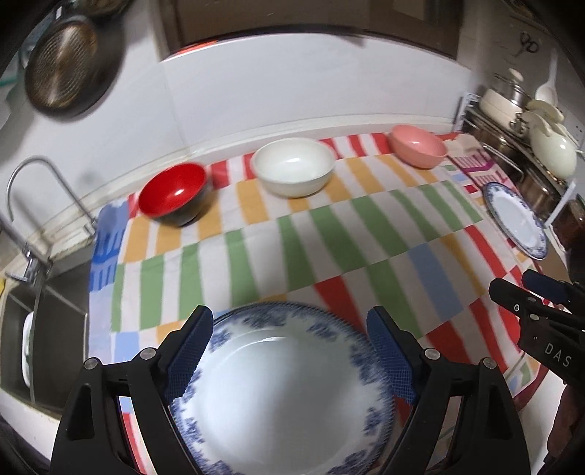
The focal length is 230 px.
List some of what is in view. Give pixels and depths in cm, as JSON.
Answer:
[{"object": "striped cloth", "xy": [329, 234], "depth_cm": 29.3}]

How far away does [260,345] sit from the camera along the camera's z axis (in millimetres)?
204

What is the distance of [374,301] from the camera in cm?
23.5

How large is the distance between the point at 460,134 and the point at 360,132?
34.2 centimetres

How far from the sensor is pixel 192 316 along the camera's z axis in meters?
0.094

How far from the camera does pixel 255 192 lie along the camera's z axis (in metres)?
0.349

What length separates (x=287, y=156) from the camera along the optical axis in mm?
358

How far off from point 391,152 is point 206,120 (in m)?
0.371

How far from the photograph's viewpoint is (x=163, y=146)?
33.9cm

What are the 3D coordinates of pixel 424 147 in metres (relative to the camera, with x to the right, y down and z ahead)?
(0.290, -0.217, 0.387)

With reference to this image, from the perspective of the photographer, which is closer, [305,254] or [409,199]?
[305,254]

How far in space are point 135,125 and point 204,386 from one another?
41.4 cm

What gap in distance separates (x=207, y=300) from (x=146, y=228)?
0.187m

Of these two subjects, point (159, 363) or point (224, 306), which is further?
point (224, 306)

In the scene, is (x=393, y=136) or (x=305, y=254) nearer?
(x=305, y=254)

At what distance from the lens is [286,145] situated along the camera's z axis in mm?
352

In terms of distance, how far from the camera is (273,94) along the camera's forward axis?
33.2 centimetres

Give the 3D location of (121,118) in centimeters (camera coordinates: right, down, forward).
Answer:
(-29.5, -22.6, 25.9)
